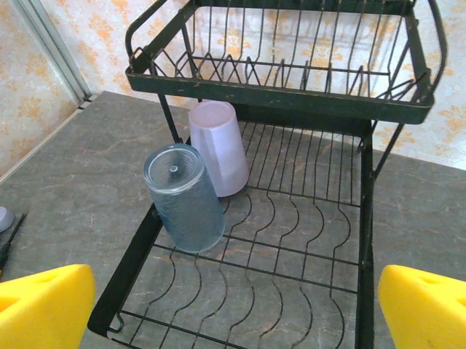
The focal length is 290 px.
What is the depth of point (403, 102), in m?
0.21
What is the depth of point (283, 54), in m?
0.45
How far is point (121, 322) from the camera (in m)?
0.34
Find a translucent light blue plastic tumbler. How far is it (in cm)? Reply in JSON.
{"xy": [178, 183], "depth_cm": 29.3}
